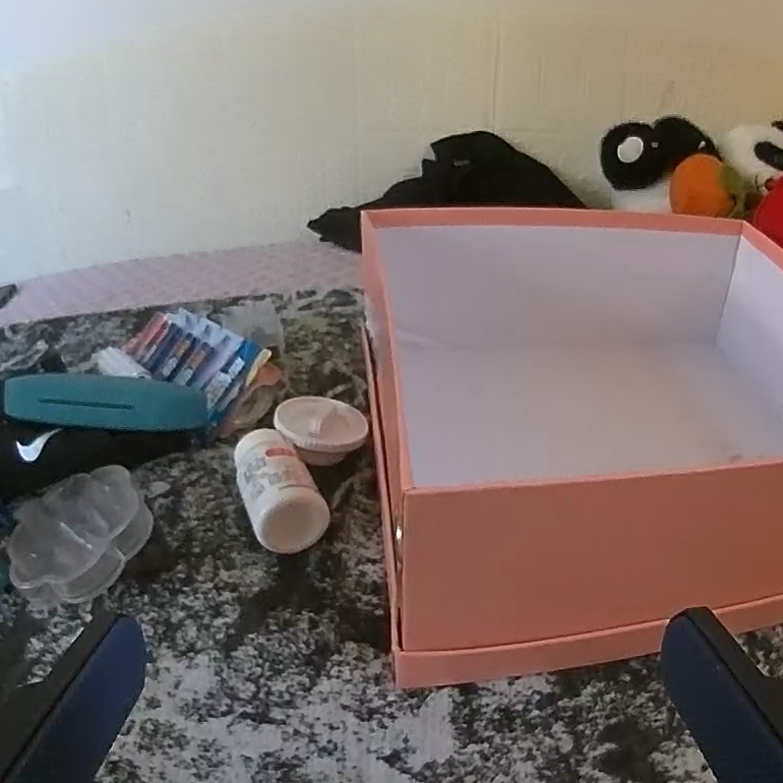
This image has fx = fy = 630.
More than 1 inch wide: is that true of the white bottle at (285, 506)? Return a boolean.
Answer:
True
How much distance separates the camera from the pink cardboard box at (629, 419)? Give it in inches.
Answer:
Around 17.8 inches
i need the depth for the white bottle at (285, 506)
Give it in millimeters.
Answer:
Around 343 millimeters
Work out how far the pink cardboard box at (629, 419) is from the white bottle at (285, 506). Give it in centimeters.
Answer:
Around 26.7 centimeters
